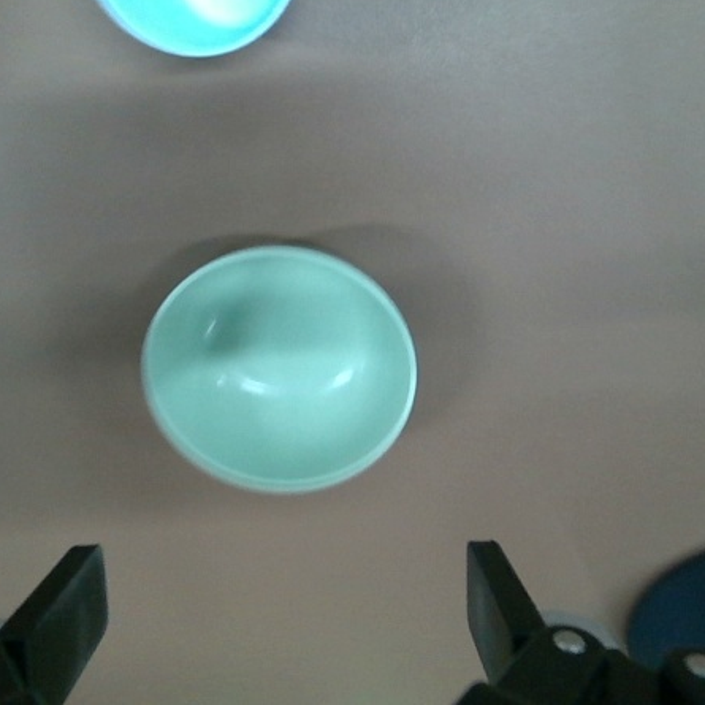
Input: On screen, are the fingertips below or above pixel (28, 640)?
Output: Above.
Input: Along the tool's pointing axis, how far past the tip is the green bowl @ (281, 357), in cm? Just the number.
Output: 18.4
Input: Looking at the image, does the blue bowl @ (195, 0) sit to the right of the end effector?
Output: No.
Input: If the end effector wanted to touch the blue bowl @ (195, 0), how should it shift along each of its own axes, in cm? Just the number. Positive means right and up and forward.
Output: (-5.0, 19.6, 14.3)
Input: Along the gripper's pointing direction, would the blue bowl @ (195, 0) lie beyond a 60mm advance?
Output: Yes.
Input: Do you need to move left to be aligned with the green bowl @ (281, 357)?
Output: Yes.
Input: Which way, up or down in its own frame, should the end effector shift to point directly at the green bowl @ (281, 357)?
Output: up
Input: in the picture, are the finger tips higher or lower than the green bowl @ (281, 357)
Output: Lower.
